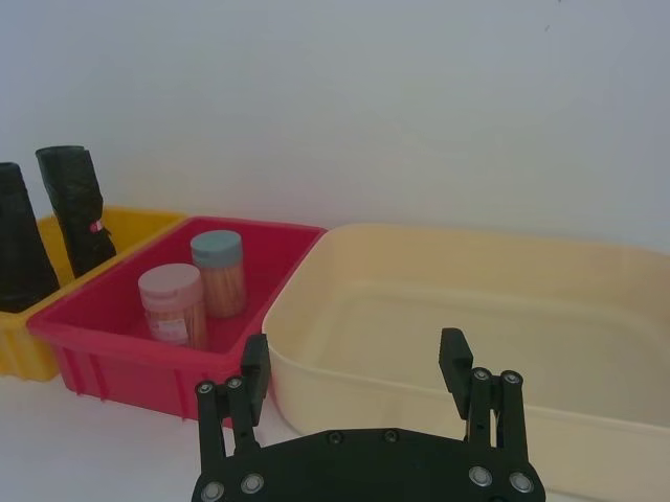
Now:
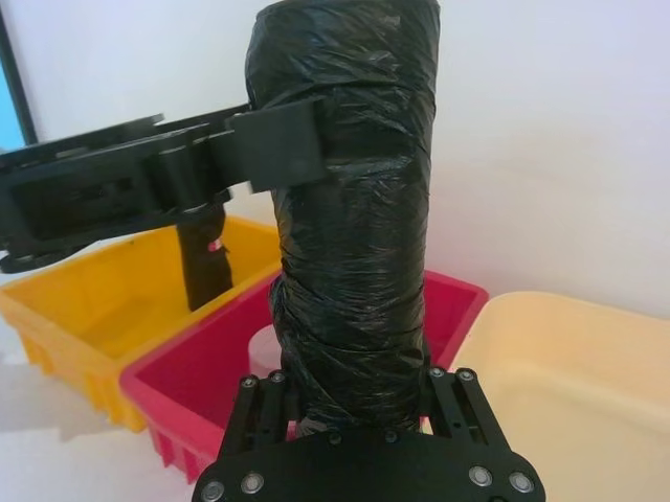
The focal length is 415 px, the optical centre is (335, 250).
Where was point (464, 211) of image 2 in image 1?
[305, 175]
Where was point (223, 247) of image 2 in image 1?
[104, 229]
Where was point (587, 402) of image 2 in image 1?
[404, 298]
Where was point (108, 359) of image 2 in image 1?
[10, 314]
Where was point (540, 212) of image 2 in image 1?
[358, 168]
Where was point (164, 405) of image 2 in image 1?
[73, 331]
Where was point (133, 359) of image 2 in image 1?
[37, 310]
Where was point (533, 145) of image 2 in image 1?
[344, 119]
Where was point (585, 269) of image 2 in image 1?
[395, 206]
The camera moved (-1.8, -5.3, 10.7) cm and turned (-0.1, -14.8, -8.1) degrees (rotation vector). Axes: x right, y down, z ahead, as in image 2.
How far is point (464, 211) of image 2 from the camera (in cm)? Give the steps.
In image 1: (305, 175)
Lens distortion: small
Without the rotation = (305, 175) rotated by (0.1, 14.8, 8.1) degrees = (424, 177)
Shift in x = 424 − 464 = -40 px
Pixels from centre = 424 − 335 = 89 px
Depth = (focal length × move right − pixels from centre × move ahead) ÷ shift = (415 × (-1.8) − 89 × 10.7) ÷ (-40) = (-747 − 952.3) ÷ (-40) = -1699.3 ÷ (-40) = 42.5 cm
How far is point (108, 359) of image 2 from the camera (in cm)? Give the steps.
In image 1: (10, 314)
Lens distortion: small
Without the rotation = (10, 314) rotated by (0.1, 14.8, 8.1) degrees = (152, 271)
Shift in y = 271 − 359 = -88 px
Pixels from centre = 271 − 250 = 21 px
Depth = (focal length × move down − pixels from centre × move ahead) ÷ shift = (415 × (-5.3) − 21 × 10.7) ÷ (-88) = (-2199.5 − 224.7) ÷ (-88) = -2424.2 ÷ (-88) = 27.5 cm
